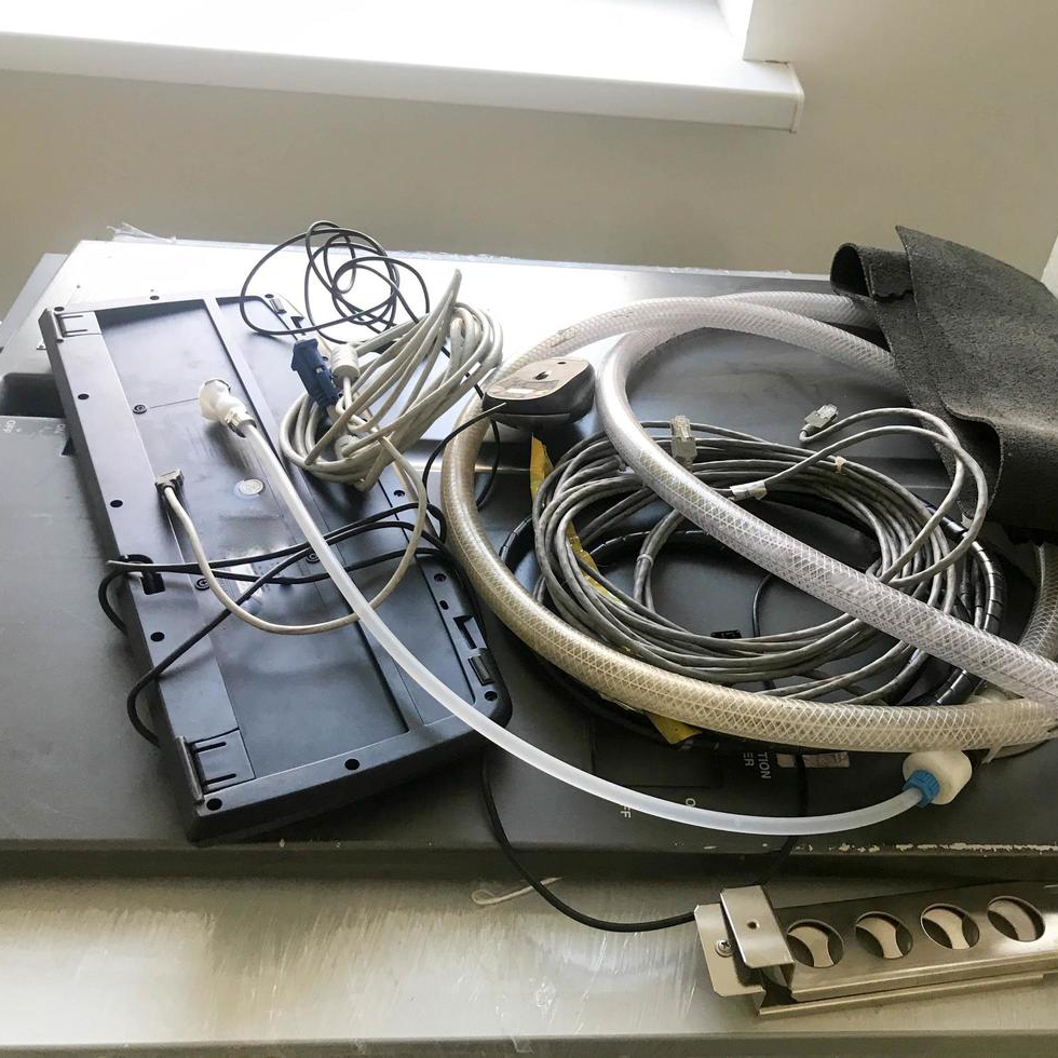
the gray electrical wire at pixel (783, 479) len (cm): 30.8
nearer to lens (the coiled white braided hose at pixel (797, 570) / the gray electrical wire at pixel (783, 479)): coiled white braided hose
